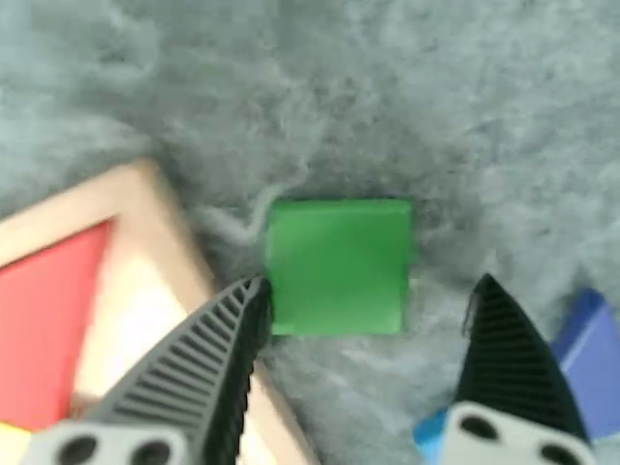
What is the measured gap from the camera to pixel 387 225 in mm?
105

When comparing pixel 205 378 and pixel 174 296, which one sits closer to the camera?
pixel 205 378

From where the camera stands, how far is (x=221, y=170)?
4.30 inches

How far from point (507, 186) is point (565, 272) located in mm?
31

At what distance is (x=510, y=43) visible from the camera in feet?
0.32

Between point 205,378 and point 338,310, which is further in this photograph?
point 338,310

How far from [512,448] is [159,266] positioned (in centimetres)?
8.5

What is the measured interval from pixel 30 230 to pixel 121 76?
43 millimetres

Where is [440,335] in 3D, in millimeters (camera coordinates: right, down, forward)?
(38, 29, 126)

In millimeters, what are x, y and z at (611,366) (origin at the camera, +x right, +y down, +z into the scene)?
(83, 36, 120)

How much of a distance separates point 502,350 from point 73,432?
0.08 metres

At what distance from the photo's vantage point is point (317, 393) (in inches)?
5.29

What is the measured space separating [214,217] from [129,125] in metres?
0.03

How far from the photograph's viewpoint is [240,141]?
0.11 metres

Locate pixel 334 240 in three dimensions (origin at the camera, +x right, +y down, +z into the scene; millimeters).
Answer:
(7, 2, 109)

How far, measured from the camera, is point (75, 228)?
0.10 metres

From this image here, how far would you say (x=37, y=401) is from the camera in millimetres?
124

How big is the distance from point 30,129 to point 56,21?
0.03 meters

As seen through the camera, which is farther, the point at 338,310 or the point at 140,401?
the point at 338,310

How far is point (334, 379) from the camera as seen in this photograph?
0.433ft

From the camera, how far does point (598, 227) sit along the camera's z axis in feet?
0.37
